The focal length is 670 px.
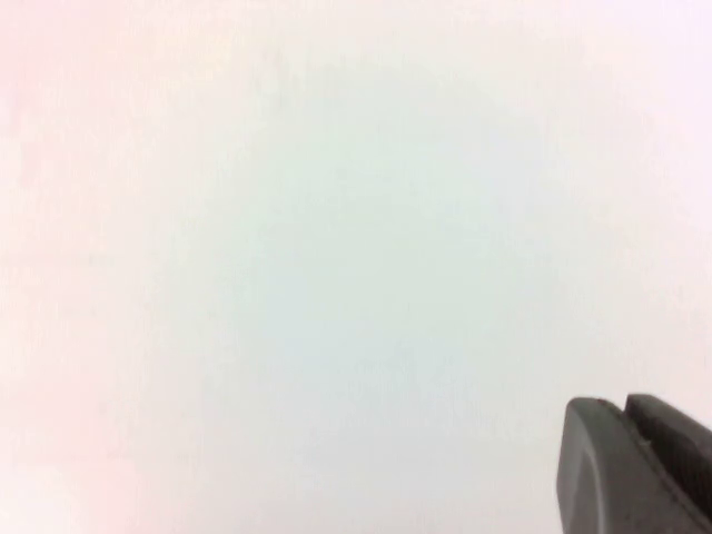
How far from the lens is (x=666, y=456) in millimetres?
96

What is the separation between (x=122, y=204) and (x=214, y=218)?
5.2cm

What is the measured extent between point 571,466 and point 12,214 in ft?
1.207

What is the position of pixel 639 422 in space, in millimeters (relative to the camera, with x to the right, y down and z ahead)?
(43, 23, 104)

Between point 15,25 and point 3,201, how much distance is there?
0.099m

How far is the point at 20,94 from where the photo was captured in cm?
38.5

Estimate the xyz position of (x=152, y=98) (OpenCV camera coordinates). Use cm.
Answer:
(-11.6, -9.9, 38.5)

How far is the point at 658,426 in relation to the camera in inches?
3.99

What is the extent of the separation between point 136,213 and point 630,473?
0.348m

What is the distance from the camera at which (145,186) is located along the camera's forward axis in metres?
0.388

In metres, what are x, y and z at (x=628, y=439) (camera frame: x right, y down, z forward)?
(0.038, 0.023, 0.096)

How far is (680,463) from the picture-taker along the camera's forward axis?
3.71 inches

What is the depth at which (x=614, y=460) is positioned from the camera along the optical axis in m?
0.091

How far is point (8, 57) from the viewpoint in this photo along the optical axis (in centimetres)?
38.3

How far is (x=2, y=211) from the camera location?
390mm

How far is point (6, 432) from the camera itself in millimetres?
399
